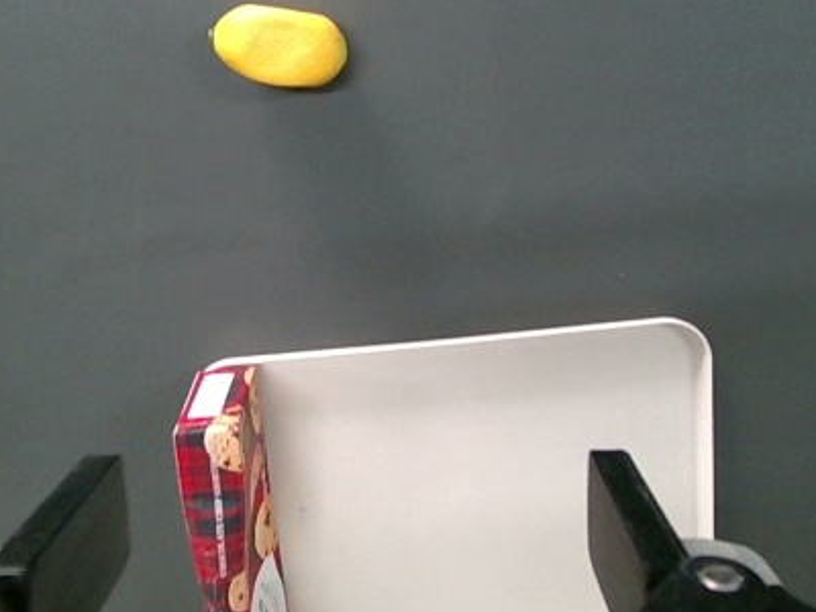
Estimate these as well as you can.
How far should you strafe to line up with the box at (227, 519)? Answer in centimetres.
Something like 10.1 centimetres to the left.

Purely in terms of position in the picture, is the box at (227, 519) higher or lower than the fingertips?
The box at (227, 519) is lower in the picture.

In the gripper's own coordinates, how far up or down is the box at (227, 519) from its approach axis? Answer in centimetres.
You'd move 19.9 centimetres down.

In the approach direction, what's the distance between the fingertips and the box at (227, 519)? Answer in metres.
Estimated 0.303 metres.

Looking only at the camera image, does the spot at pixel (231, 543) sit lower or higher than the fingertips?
The spot at pixel (231, 543) is lower in the camera image.

